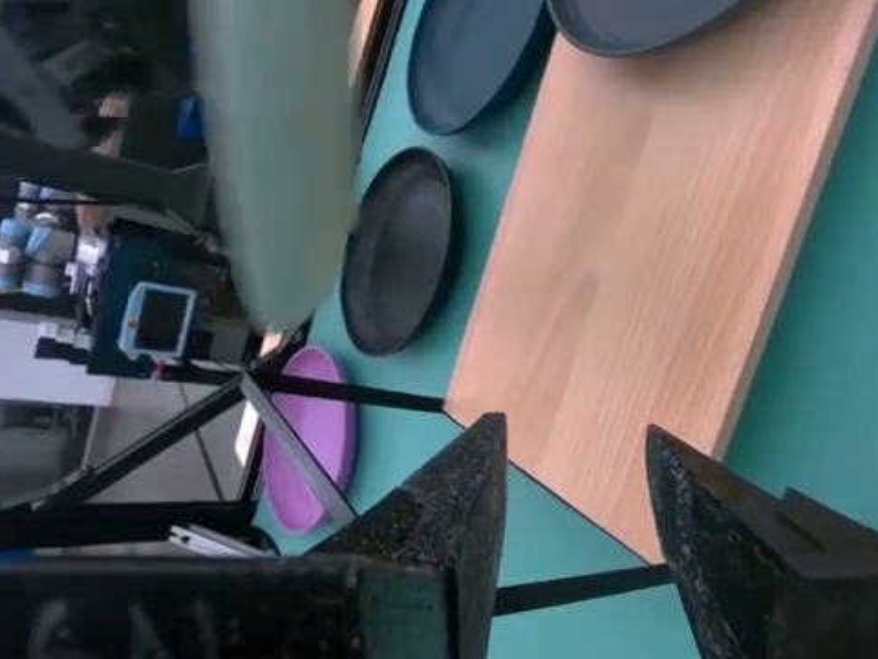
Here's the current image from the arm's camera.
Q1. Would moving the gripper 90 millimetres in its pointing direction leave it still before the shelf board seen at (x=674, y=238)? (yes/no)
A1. yes

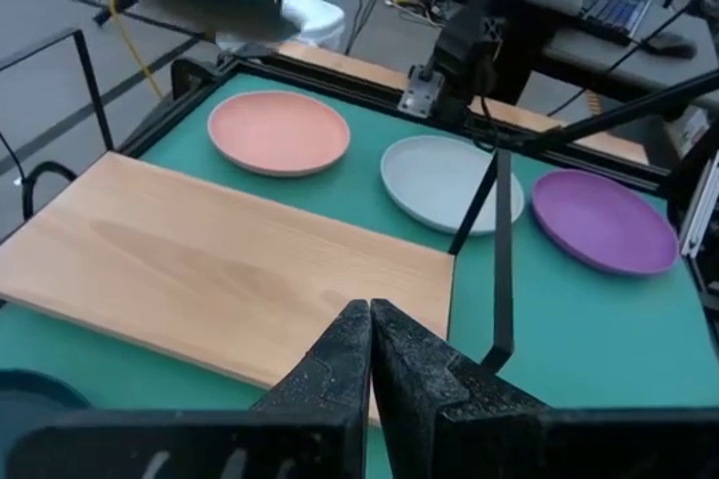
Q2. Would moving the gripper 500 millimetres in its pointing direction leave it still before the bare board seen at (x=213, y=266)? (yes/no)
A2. no

